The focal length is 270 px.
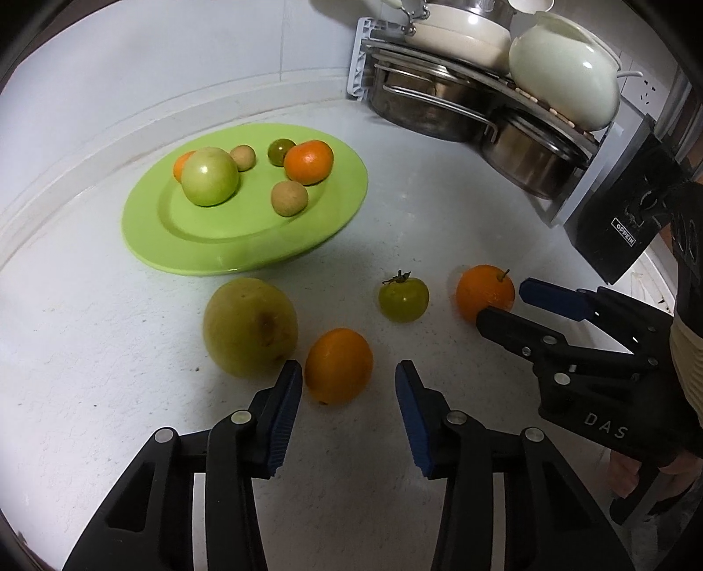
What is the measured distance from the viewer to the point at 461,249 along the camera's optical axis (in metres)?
0.209

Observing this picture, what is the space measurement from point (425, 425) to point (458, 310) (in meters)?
0.119

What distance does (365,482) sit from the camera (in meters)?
0.113

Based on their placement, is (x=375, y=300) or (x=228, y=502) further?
(x=375, y=300)

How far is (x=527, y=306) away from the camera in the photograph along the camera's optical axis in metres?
0.187

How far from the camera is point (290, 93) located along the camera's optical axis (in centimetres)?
32.5

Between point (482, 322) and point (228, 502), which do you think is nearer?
point (228, 502)

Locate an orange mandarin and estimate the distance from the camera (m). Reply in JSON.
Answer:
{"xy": [308, 161], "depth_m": 0.195}

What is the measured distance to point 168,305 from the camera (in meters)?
0.148

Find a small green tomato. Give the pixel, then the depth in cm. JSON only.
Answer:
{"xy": [403, 300], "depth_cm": 14.7}

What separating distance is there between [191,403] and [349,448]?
0.289ft

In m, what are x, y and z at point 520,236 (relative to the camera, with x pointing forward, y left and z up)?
(0.237, -0.180, 0.065)

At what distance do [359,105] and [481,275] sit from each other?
0.393 meters

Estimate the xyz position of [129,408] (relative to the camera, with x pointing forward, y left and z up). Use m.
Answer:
(0.110, 0.129, -0.065)

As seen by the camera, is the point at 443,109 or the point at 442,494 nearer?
the point at 442,494

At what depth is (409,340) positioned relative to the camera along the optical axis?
15.9 centimetres

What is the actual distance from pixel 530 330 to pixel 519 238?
0.172 meters

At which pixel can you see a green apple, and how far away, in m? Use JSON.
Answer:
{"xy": [209, 182], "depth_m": 0.171}

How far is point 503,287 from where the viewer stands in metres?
0.147

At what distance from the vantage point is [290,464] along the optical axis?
0.114 metres

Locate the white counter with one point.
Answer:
(109, 374)

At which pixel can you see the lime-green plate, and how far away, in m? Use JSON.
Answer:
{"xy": [197, 255], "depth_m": 0.155}

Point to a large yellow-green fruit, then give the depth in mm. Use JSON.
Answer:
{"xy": [250, 326], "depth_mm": 103}
